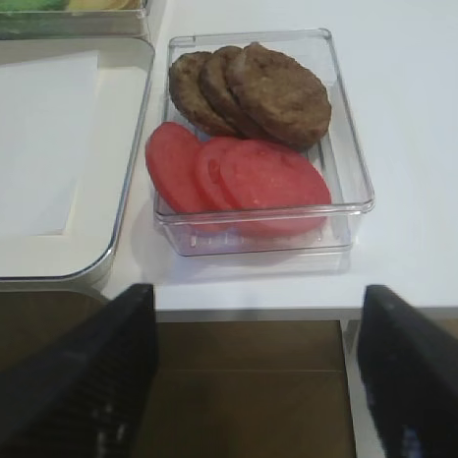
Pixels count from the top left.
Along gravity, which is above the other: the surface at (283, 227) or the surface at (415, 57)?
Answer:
surface at (283, 227)
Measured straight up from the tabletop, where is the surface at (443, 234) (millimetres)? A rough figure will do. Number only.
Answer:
0
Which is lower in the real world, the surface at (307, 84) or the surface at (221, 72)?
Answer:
surface at (307, 84)
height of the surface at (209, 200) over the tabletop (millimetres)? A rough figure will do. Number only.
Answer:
41
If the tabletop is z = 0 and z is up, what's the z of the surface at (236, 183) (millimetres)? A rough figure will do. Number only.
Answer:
41
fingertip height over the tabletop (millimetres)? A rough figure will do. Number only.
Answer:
161
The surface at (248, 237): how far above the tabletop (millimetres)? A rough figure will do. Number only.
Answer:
21
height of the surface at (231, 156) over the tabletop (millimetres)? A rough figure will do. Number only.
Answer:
39
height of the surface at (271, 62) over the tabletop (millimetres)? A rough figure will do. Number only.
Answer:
48
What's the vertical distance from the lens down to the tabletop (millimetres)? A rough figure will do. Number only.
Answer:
274
